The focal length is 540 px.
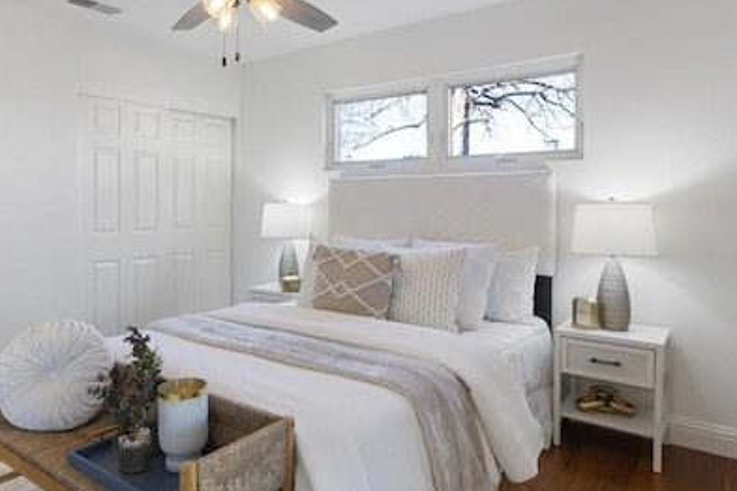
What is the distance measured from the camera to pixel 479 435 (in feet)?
7.05

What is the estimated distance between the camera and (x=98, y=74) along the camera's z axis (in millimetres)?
3603

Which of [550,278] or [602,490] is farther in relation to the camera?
[550,278]

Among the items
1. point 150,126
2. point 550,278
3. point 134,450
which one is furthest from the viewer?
point 150,126

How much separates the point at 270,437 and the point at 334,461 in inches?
8.1

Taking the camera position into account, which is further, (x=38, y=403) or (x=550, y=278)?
(x=550, y=278)

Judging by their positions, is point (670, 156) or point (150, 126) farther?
point (150, 126)

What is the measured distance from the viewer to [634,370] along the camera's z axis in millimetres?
2863

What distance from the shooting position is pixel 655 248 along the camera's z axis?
2.97 meters

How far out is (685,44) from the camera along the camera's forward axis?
303 centimetres

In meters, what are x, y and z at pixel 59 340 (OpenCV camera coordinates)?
(-1.12, 0.34, 1.86)

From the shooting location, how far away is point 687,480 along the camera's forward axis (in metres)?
2.80

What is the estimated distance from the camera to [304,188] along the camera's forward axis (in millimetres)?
4392

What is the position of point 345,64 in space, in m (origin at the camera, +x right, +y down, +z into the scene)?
(-0.19, -1.40, 4.12)

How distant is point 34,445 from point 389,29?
3.35 metres

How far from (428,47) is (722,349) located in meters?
2.44

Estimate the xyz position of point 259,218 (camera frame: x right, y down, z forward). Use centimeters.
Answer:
(-97, -24, 468)

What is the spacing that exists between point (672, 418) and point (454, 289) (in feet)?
4.57

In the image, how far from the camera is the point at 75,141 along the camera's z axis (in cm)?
350

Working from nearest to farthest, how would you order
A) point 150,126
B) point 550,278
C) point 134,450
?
1. point 134,450
2. point 550,278
3. point 150,126

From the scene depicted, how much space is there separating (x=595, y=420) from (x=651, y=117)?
1.64 m

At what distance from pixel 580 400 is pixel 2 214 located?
3.55 metres

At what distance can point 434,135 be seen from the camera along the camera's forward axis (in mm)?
3876
